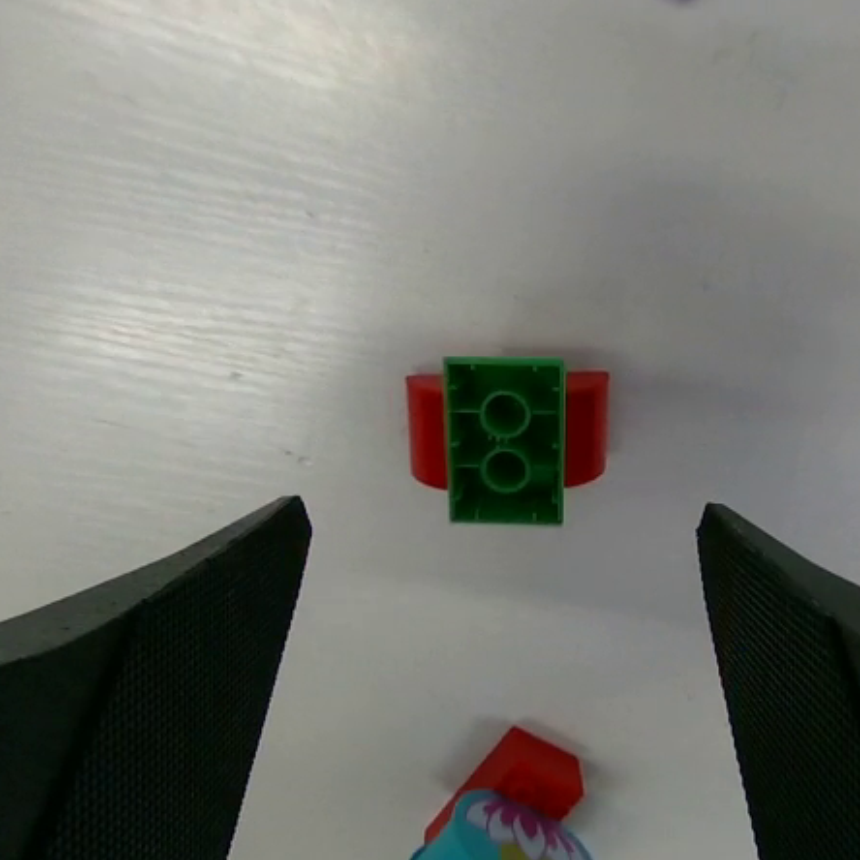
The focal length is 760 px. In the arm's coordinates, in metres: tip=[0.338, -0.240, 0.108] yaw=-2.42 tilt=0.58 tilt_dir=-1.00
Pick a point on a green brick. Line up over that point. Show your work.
Green brick: at (504, 399)
Spot straight below the gripper: (489, 431)
Offset right in the picture: about 0.005 m
Offset up in the picture: about 0.007 m
Picture right, in the arm's axes = (cos(yaw), sin(yaw)) = (cos(-2.42), sin(-2.42)) = (-0.751, -0.661)
Picture up, in the arm's axes = (-sin(yaw), cos(yaw)) = (0.661, -0.751)
Move = offset right * picture right + offset up * picture up = 0.005 * (-0.751, -0.661) + 0.007 * (0.661, -0.751) = (0.001, -0.009) m
Target = tip + move = (0.338, -0.240) + (0.001, -0.009) = (0.339, -0.249) m
Distance to move = sqrt(0.001^2 + (-0.009)^2) = 0.009 m
Already lined up (within 0.02 m)? 0.009 < 0.02, so yes
